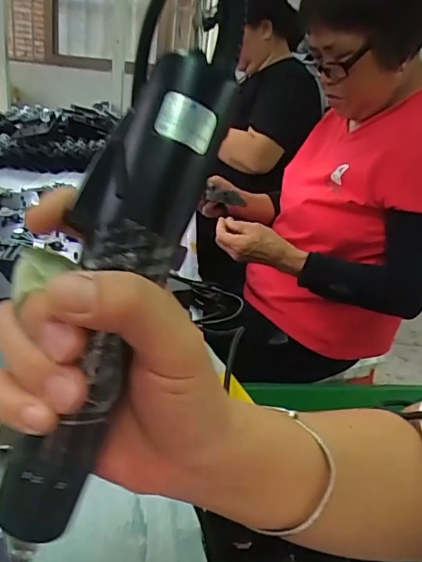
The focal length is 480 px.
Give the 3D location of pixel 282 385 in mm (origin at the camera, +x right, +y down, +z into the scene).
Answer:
(135, 198, 910)

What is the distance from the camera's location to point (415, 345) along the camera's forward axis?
6.878ft

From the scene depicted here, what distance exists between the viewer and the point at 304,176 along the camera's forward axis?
89.8 centimetres

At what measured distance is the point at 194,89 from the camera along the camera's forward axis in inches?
7.74

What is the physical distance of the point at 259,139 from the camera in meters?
1.299

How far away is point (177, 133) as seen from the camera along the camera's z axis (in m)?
0.177

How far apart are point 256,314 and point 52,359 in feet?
2.456

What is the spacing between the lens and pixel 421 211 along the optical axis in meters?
0.723

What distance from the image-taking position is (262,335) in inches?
34.79

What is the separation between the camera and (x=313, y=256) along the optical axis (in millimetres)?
768

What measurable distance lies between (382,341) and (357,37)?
20.81 inches

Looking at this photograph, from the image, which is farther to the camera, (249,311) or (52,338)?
(249,311)

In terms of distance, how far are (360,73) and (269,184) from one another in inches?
24.23

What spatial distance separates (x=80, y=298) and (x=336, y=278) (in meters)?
0.637

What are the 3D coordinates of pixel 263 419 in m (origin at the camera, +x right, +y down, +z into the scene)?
(0.027, 0.071, 0.246)

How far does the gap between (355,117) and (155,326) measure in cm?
76.7

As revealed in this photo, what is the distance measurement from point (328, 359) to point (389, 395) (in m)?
0.150

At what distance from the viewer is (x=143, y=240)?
17.7 centimetres

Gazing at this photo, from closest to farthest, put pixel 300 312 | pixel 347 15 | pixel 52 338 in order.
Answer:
pixel 52 338 → pixel 347 15 → pixel 300 312

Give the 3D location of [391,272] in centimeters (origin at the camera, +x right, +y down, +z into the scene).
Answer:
(27.6, -1.2, 74.6)

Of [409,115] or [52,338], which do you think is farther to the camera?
[409,115]

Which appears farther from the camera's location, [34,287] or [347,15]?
[347,15]

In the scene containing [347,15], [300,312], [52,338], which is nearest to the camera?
[52,338]
